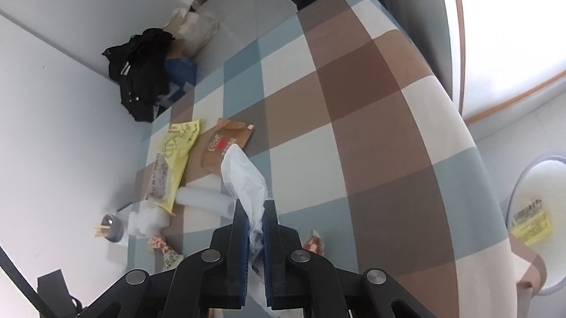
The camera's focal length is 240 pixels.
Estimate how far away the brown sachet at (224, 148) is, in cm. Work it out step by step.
Physical span: about 6.3 cm
Edge pixels: (213, 173), (237, 121)
Span in pixels = sqrt((237 - 213)^2 + (173 - 121)^2) = 57 px
Depth = focal length * physical span / span in pixels = 240 * 6.3 / 57 = 26.5 cm
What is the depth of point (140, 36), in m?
1.202
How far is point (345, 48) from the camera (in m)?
0.209
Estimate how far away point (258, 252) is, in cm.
10.4
